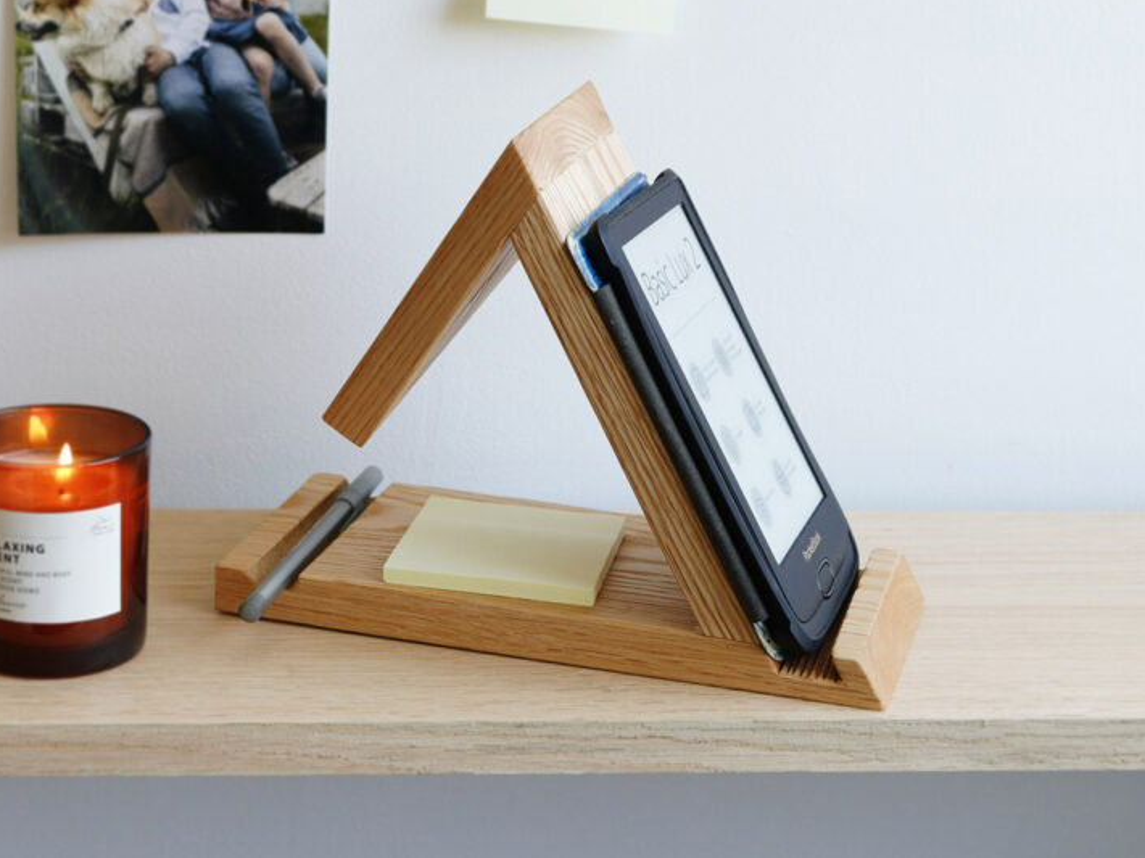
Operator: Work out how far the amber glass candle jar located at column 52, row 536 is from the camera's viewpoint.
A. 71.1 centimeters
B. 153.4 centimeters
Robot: A.
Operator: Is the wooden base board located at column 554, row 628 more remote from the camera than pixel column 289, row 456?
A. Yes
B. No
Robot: B.
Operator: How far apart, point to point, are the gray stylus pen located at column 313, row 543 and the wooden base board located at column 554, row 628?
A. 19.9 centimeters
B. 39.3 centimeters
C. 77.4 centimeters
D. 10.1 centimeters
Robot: D.
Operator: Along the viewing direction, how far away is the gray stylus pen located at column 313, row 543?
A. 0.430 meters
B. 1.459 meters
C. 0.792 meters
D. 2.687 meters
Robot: C.
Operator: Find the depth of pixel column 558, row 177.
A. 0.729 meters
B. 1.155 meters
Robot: A.
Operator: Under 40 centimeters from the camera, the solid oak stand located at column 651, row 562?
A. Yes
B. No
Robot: B.
